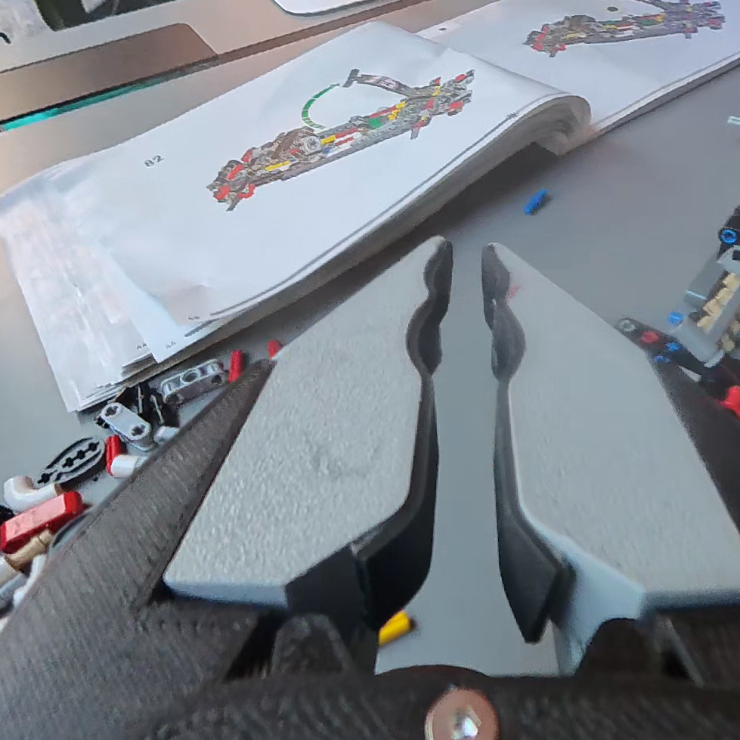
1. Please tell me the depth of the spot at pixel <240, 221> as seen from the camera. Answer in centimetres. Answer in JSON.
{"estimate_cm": 29.3}
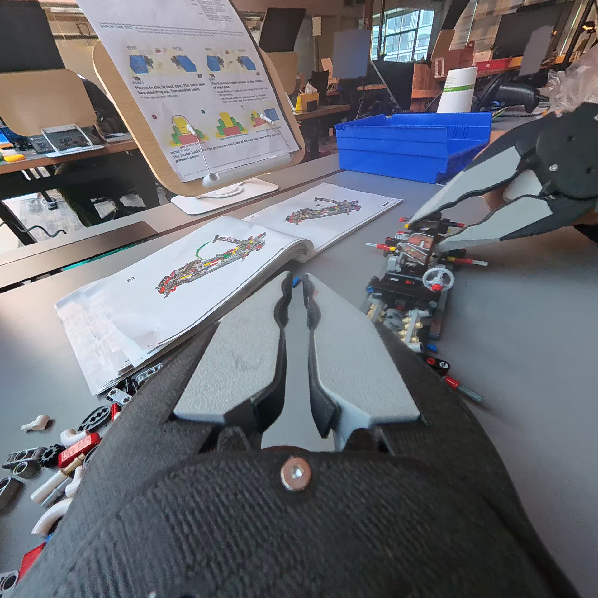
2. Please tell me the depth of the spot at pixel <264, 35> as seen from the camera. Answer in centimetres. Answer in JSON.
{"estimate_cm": 148.9}
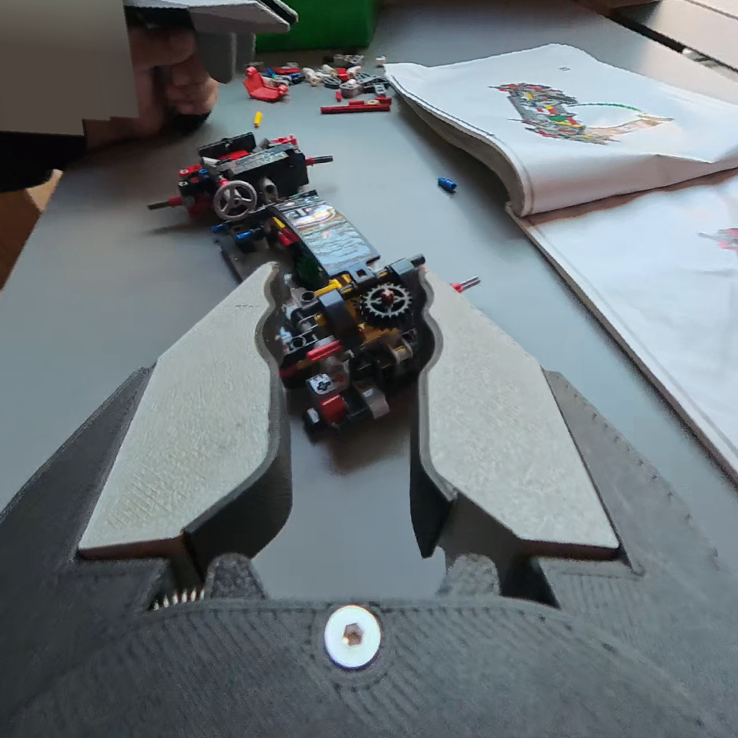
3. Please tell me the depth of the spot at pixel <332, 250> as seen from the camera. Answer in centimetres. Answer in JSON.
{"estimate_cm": 20.9}
